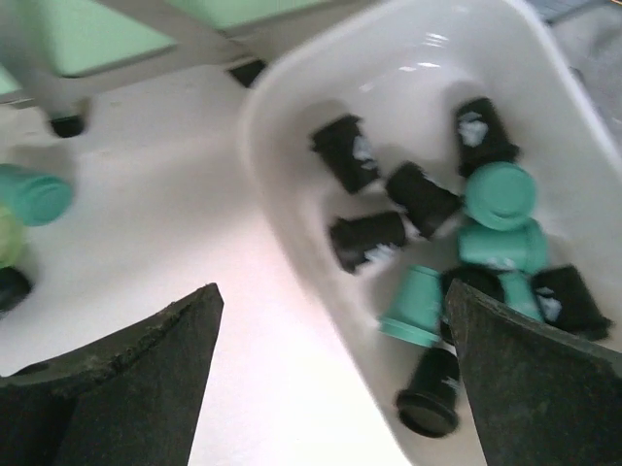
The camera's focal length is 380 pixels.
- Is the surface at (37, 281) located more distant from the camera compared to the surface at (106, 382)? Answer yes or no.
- yes
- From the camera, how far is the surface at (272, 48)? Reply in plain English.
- The camera is separated from the surface at (272, 48) by 22.5 cm.
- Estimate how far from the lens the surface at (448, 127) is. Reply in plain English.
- The estimated depth of the surface at (448, 127) from the camera is 23.2 cm.
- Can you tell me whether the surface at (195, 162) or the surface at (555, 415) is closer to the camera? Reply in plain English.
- In the comparison between the surface at (195, 162) and the surface at (555, 415), the closer to the camera is the surface at (555, 415).
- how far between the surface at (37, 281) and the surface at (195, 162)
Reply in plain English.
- The real-world distance between the surface at (37, 281) and the surface at (195, 162) is approximately 13.8 cm.
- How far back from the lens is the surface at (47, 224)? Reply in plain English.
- The z-distance from the camera to the surface at (47, 224) is 25.6 cm.
